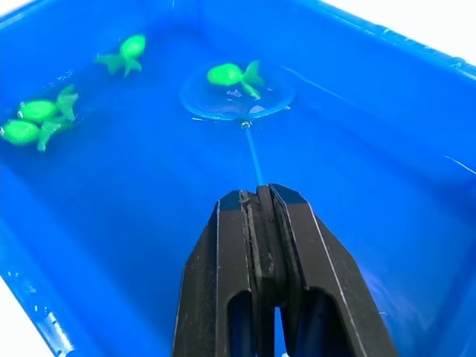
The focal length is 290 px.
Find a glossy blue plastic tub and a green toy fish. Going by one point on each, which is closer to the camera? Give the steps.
Glossy blue plastic tub: at (409, 186), depth: about 16.7 cm
Green toy fish: at (224, 74), depth: about 19.6 cm
Comparison: 16.7 < 19.6
Closer: glossy blue plastic tub
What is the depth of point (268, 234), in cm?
7.0
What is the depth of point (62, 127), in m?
0.194
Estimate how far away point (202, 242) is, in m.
0.066
